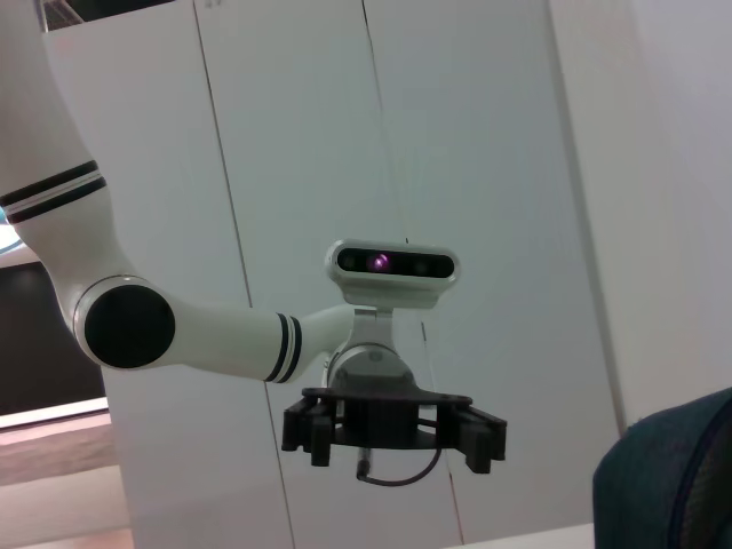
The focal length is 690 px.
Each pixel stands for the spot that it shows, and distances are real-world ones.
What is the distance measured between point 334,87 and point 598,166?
0.60 meters

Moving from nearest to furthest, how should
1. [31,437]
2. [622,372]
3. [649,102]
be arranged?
[649,102]
[622,372]
[31,437]

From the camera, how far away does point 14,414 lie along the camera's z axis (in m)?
3.99

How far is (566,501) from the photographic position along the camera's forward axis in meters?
1.46

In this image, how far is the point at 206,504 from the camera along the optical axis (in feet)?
5.26

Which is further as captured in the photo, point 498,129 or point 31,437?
point 31,437

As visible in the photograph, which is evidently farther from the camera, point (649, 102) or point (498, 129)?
point (498, 129)

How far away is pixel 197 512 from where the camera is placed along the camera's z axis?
1.61 m

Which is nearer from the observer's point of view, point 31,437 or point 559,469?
point 559,469

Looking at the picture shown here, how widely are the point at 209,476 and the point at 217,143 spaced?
765 millimetres

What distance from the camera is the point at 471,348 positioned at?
1.50 metres

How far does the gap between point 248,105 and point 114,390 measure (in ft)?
2.39

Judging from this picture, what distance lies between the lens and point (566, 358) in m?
1.46

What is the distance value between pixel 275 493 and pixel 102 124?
942mm

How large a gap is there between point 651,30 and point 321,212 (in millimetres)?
786

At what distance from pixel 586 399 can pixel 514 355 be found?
171 millimetres

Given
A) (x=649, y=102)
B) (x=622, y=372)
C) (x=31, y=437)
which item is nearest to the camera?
(x=649, y=102)

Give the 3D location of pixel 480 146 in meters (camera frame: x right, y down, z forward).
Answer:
(0.232, -0.282, 1.499)

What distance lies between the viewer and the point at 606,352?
145.2 cm

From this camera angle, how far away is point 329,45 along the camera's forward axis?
155.5 centimetres

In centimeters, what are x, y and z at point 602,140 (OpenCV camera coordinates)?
(42.1, -25.3, 128.4)

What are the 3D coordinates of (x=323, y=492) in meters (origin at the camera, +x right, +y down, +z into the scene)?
(-0.113, 0.481, 1.555)

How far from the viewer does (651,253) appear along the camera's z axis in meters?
1.15
